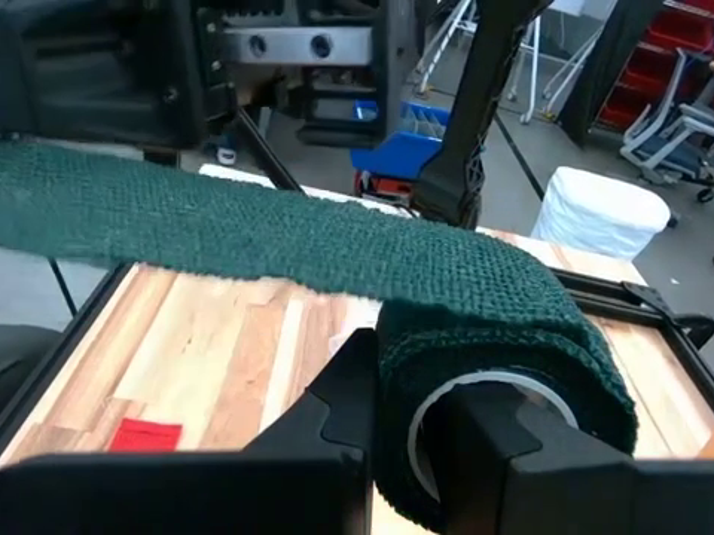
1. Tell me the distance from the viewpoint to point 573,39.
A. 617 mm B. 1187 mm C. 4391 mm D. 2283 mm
C
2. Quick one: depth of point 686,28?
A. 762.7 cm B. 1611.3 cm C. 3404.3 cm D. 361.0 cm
D
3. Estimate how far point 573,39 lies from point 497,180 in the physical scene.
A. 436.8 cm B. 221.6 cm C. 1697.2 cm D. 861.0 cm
B
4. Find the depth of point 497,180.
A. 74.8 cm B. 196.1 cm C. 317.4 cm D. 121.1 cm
C
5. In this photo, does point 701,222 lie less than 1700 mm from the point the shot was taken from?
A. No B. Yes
A
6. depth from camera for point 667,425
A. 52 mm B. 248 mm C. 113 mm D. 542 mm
D
